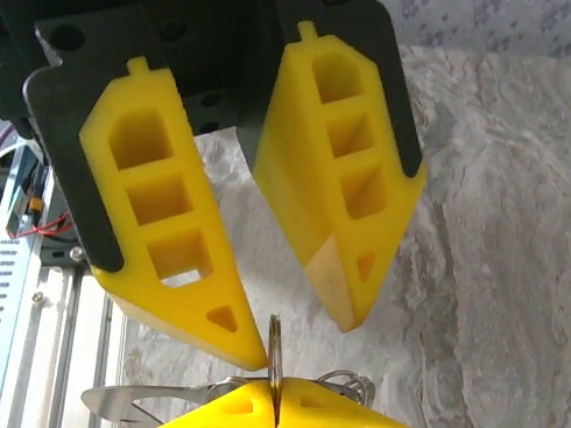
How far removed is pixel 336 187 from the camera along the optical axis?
98mm

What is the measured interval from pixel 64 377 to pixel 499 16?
0.759 meters

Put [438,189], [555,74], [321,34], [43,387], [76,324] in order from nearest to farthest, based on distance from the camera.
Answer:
[321,34] → [43,387] → [76,324] → [438,189] → [555,74]

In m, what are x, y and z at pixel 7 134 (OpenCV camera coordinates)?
(-0.288, -0.082, 0.462)

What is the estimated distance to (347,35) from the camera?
101 millimetres

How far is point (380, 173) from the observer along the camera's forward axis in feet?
0.334

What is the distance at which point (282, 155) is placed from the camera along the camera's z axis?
0.386 ft

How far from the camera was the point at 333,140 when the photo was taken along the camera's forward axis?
0.103 m

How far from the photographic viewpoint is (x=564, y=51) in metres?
0.787

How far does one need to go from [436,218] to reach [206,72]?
0.429 metres

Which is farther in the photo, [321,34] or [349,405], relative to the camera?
[321,34]

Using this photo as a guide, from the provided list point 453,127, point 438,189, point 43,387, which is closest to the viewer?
point 43,387

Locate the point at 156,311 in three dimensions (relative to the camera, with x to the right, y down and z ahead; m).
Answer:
(-0.024, 0.019, 0.085)

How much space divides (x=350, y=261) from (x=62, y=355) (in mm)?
352

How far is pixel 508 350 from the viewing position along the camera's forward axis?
0.438m

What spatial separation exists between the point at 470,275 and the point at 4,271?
17.82 inches

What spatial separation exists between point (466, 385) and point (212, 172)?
0.327 m

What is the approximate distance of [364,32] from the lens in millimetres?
103

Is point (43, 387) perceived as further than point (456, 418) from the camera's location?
No

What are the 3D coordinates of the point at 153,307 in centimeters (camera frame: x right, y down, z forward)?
(-2.5, 1.8, 8.5)

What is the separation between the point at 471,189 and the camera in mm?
542

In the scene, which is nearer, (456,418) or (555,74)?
(456,418)

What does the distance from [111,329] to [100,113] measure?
34.5 cm
